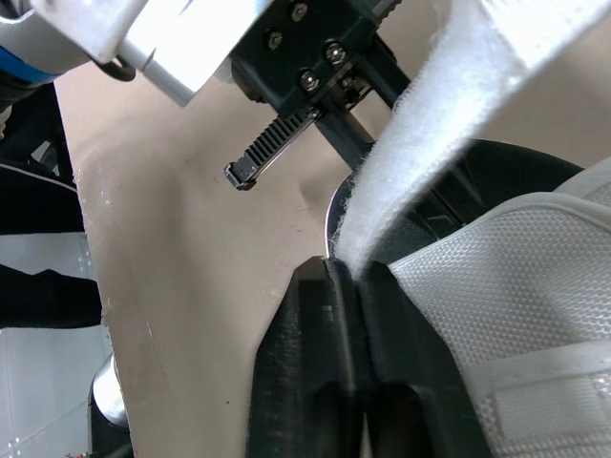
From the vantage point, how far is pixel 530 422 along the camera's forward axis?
0.236 ft

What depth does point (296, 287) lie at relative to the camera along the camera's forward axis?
0.072m

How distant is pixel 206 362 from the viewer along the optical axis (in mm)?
178

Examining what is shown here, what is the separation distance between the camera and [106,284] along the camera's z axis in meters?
0.220

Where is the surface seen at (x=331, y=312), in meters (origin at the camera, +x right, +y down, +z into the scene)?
(0.005, 0.014, 0.066)

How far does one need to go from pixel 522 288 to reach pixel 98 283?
22.0 centimetres

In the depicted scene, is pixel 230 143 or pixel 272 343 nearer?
pixel 272 343

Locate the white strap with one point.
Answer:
(419,143)

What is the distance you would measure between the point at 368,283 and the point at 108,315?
19.1 centimetres

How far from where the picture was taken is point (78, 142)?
10.74 inches

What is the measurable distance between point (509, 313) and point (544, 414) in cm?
2.3

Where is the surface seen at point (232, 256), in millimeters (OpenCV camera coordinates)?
(-36, 11, 189)

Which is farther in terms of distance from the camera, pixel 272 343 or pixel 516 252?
pixel 516 252

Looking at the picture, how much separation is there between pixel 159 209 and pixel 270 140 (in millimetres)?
99

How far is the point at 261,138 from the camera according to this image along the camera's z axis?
15.3 cm

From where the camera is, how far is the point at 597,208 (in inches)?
3.61

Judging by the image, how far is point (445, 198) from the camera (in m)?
0.110

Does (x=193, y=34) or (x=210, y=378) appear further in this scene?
(x=210, y=378)
